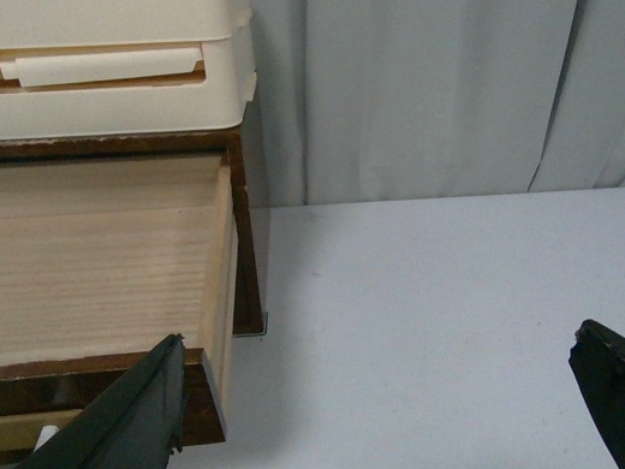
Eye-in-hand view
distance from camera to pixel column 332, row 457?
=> Somewhere near 37.3 cm.
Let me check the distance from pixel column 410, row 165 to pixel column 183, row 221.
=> approx 38.1 cm
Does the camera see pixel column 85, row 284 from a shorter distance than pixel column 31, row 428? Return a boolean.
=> false
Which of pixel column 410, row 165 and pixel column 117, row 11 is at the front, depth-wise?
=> That's pixel column 117, row 11.
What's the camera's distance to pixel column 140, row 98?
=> That's 35.2 cm.
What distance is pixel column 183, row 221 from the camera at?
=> 40.3 cm, roughly.
